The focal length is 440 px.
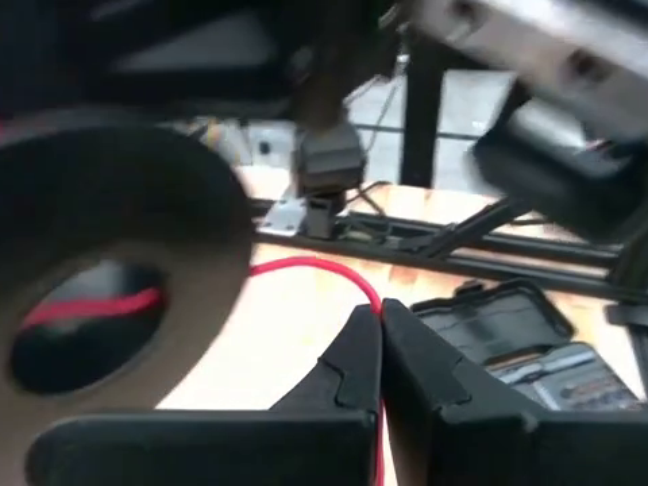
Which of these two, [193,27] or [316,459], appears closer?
[316,459]

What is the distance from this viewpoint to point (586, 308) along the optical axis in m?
0.492

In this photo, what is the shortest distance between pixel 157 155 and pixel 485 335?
17.81 inches

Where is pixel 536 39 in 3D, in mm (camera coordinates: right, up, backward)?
(31, 29, -62)

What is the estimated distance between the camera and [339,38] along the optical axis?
0.068 metres

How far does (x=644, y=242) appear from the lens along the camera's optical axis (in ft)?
1.448

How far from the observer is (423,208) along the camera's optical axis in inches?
25.90

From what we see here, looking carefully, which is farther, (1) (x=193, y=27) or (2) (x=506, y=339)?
(2) (x=506, y=339)

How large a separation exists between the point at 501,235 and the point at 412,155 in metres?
0.430

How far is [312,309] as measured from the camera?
20.24 inches

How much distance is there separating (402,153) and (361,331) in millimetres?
919

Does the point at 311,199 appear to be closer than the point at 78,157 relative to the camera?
No

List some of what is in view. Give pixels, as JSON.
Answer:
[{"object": "thin red cord", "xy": [311, 262]}, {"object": "round black reel", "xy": [108, 176]}]

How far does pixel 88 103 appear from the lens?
0.215 feet

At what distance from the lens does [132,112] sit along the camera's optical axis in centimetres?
7.0

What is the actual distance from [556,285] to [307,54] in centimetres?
53.0

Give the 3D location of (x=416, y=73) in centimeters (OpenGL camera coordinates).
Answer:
(18.3, 33.4, -85.6)

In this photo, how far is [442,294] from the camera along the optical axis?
1.709 feet
